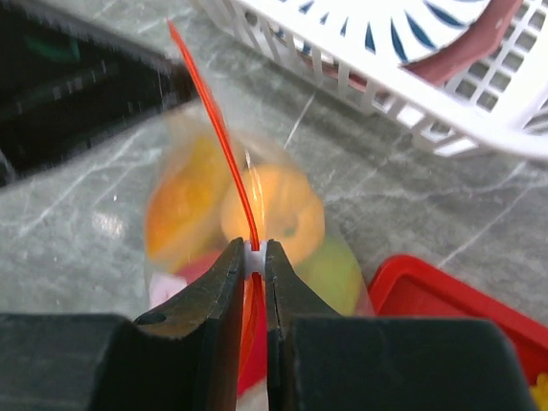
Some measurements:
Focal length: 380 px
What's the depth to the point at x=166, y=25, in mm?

Close to 383 mm.

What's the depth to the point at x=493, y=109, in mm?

Close to 347 mm.

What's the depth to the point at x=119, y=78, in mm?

Close to 145 mm.

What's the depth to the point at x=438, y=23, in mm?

Close to 288 mm.

